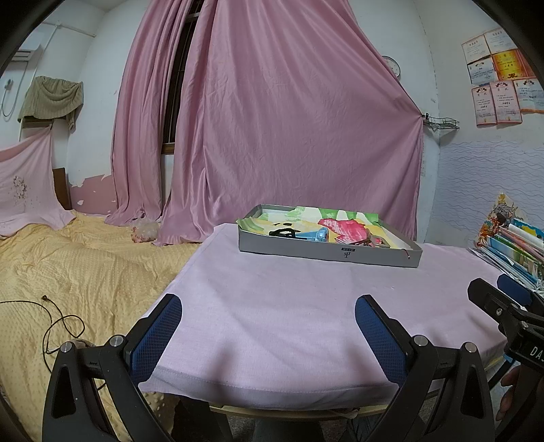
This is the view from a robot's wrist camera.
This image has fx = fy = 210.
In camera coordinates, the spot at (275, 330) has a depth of 18.3 cm.
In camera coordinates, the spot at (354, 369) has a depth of 13.9 cm.
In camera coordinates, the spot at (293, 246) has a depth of 33.2 cm.
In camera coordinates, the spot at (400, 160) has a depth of 105.8 cm.
